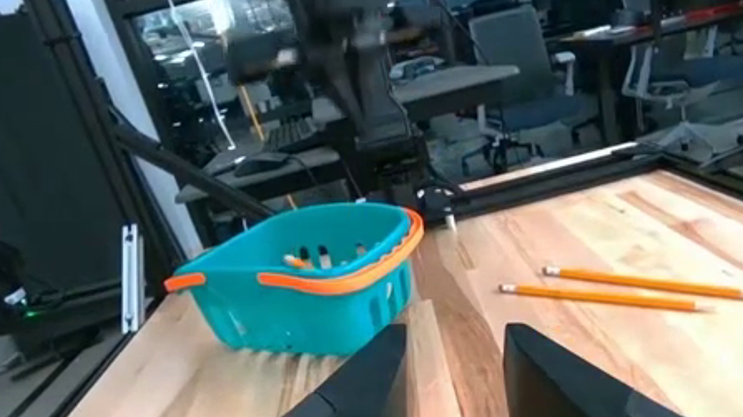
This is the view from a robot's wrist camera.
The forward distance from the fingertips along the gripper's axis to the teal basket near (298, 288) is 0.305 metres.
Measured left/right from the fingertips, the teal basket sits 0.100 metres to the left.
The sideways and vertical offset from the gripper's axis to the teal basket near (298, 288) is 0.100 metres to the left and 0.124 metres down.
